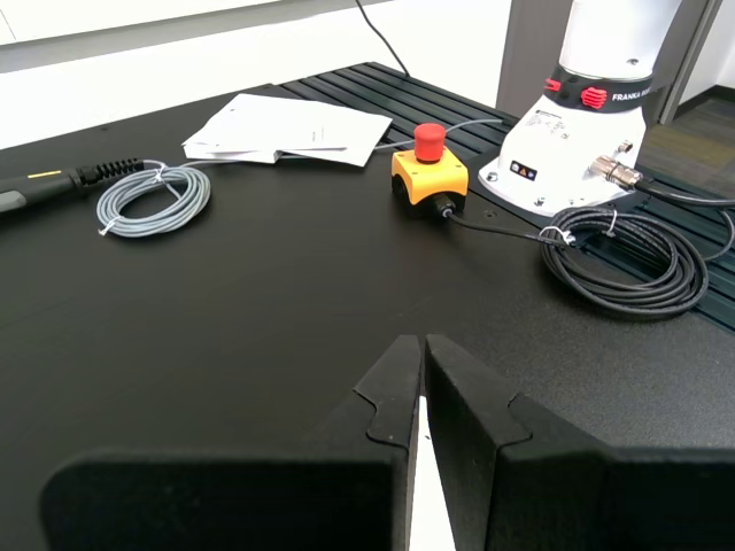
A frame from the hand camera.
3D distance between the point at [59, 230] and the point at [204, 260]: 203 millimeters
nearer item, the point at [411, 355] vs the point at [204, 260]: the point at [411, 355]
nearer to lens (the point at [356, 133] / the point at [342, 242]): the point at [342, 242]
